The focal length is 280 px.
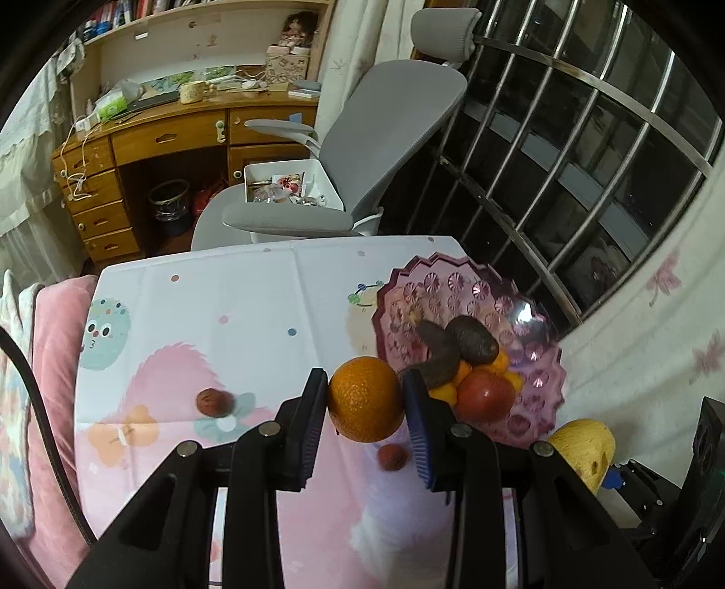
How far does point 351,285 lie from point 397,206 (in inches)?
26.55

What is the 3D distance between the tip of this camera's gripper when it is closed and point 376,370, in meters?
0.02

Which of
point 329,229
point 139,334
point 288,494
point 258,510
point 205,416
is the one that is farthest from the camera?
point 329,229

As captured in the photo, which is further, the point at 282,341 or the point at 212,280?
the point at 212,280

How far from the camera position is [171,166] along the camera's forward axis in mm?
1077

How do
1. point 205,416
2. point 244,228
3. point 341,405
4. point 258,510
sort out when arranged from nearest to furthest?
point 258,510 → point 341,405 → point 205,416 → point 244,228

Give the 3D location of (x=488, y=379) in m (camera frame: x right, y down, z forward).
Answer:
(0.128, 0.072, 0.254)

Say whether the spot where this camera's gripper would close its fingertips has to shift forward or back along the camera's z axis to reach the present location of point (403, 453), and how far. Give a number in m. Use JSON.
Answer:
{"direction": "forward", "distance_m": 0.123}

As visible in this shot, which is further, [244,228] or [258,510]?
[244,228]

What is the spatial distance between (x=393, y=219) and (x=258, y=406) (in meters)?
0.88

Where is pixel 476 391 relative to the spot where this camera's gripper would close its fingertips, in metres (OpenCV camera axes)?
(0.115, 0.048, 0.121)

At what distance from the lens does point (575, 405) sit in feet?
1.01

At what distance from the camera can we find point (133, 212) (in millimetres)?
905

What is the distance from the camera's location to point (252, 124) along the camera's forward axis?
70.2cm

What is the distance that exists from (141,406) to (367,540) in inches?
11.26

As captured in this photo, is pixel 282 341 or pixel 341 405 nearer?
pixel 341 405

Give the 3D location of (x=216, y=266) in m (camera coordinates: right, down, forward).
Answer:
(-0.212, -0.060, 0.369)

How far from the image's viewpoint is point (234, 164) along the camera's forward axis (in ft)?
2.96

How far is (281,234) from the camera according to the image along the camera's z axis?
1.426 ft

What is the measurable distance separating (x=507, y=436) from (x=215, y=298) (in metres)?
0.40

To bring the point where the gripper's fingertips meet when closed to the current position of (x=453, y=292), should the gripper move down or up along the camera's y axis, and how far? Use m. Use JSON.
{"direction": "up", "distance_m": 0.057}

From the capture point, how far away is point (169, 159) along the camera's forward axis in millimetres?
1037

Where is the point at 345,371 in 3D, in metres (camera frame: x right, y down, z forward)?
(-0.006, 0.027, 0.114)

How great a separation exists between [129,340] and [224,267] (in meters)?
0.18

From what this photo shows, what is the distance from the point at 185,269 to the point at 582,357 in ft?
1.91

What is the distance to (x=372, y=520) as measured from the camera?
0.22 metres

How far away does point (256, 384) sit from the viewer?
28.7 cm
